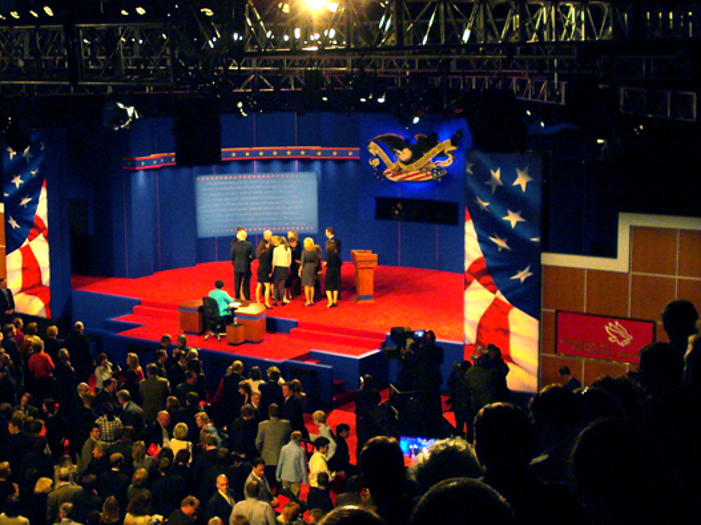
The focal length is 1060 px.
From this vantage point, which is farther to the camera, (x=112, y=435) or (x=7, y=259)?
(x=7, y=259)

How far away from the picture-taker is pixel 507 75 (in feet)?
51.0

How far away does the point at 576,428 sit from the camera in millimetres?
3272

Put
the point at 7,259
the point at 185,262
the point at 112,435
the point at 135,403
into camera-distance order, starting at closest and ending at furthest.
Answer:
1. the point at 112,435
2. the point at 135,403
3. the point at 7,259
4. the point at 185,262

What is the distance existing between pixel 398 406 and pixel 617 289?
3349 millimetres

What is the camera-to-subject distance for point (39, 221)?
1677 cm

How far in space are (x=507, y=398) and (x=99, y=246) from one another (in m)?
10.0

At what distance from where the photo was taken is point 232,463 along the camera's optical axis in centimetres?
890

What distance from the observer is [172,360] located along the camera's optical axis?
1213cm

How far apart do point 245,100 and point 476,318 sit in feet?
21.1

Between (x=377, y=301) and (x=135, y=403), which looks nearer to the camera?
(x=135, y=403)

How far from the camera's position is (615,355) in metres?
13.0

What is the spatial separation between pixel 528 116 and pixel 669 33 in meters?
2.11

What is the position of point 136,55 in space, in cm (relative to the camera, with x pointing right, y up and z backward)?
(-239, 232, -1177)

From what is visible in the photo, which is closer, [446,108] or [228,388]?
[228,388]

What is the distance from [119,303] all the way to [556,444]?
48.0 ft

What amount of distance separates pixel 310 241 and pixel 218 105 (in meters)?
2.94

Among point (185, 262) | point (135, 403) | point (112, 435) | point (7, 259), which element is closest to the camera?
point (112, 435)

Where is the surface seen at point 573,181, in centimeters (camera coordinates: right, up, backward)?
(298, 108, -1440)

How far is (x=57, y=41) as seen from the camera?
13336mm

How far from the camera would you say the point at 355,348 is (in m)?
15.1

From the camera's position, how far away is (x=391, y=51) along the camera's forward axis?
419 inches

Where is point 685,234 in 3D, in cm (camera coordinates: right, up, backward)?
(383, 32, -1239)
